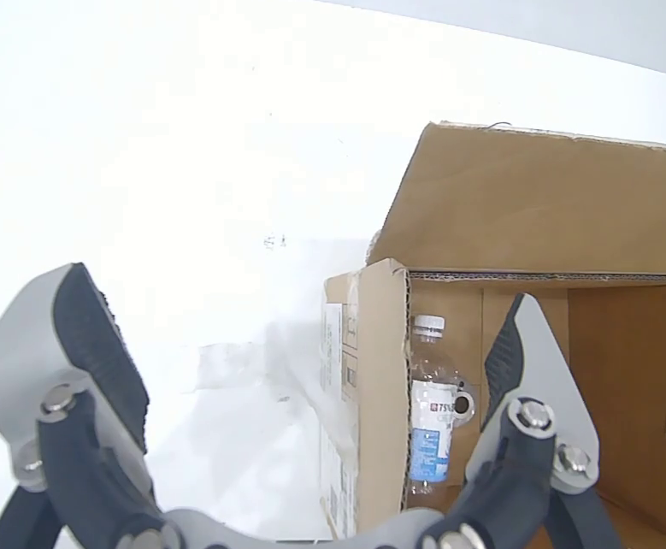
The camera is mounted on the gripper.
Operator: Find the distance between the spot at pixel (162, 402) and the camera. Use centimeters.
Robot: 40.4 centimeters
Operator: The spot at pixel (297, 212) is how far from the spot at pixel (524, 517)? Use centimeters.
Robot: 39.8 centimeters
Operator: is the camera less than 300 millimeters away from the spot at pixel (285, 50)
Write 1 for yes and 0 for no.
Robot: 0
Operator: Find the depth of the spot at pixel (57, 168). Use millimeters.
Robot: 391 millimeters
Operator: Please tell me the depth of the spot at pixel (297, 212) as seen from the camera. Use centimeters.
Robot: 44.4 centimeters
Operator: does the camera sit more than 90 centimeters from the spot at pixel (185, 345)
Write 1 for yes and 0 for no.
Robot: 0
